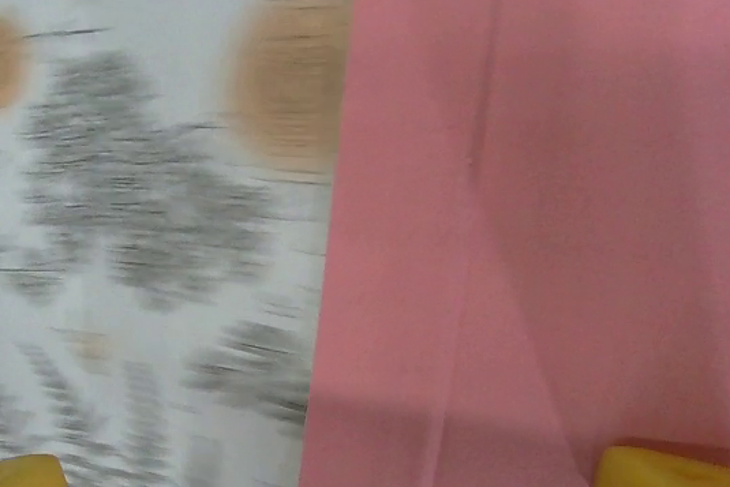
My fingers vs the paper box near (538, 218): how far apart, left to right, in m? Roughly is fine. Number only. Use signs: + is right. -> 0.04
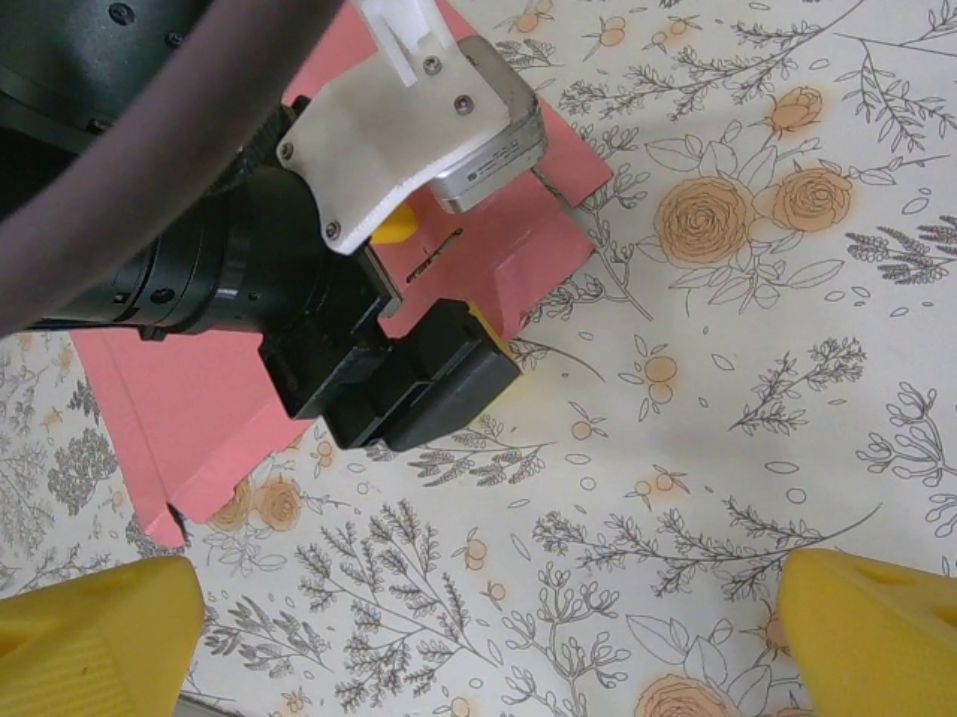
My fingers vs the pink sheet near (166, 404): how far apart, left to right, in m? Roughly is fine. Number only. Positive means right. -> -0.20
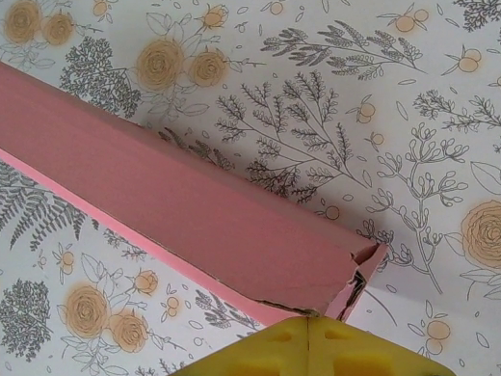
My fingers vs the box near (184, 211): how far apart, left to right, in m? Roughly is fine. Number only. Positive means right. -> -0.04
